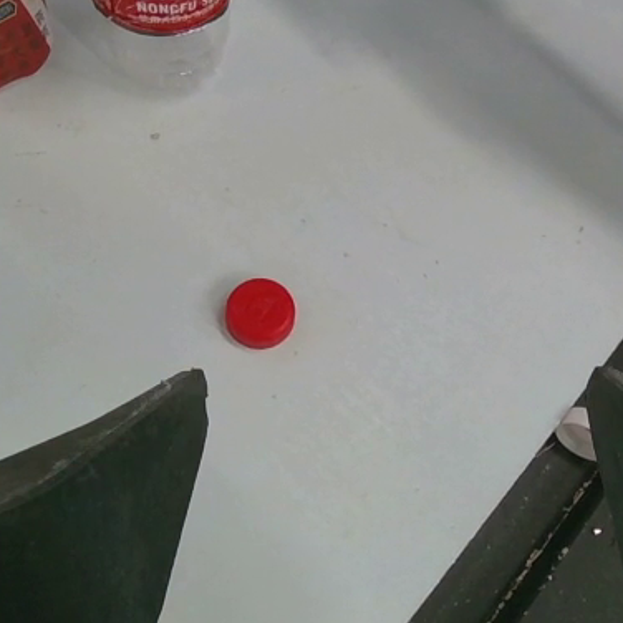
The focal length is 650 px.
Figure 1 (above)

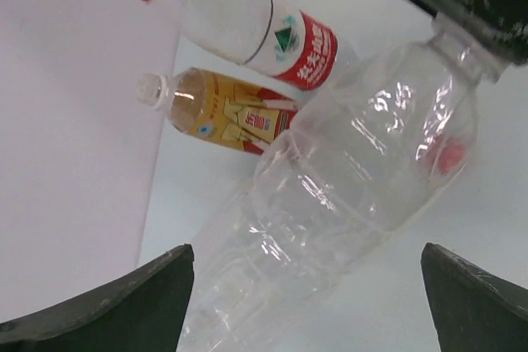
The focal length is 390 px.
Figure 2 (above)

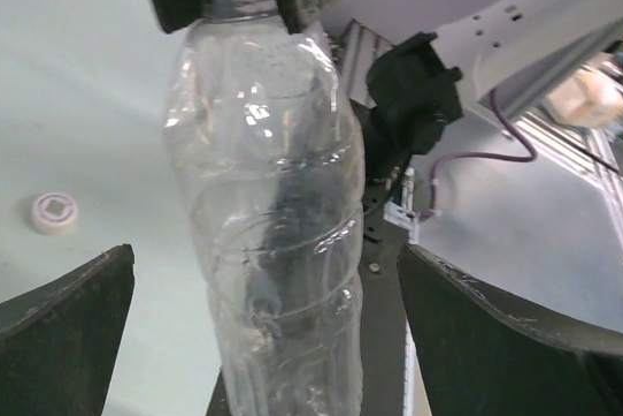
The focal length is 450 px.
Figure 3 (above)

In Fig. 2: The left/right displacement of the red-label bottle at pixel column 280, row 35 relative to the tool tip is 2.4 cm left.
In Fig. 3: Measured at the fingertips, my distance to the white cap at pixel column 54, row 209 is 23.2 cm.
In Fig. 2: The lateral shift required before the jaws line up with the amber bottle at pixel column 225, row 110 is 8.0 cm left.
